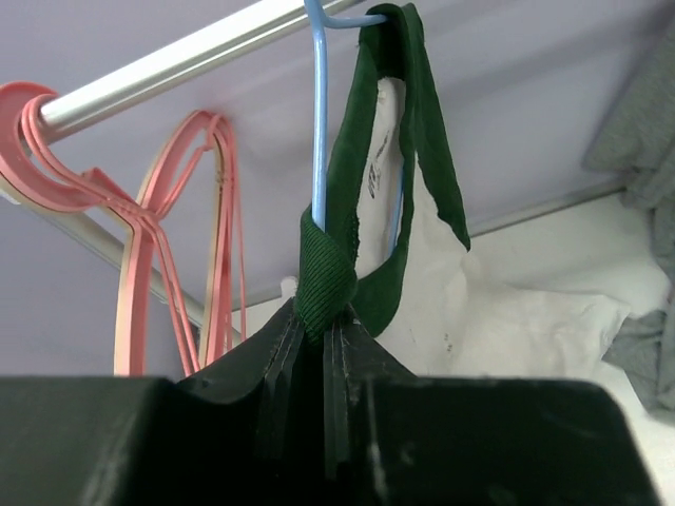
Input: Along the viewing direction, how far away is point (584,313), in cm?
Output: Point (584,313) sits about 56.8 centimetres away.
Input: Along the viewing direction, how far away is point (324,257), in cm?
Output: Point (324,257) sits about 12.2 centimetres away.
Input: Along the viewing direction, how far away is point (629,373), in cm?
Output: Point (629,373) sits about 51.2 centimetres away.
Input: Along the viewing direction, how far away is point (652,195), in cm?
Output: Point (652,195) sits about 54.2 centimetres away.
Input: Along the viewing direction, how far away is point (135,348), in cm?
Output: Point (135,348) sits about 25.8 centimetres away.
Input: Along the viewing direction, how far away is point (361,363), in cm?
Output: Point (361,363) sits about 8.6 centimetres away.
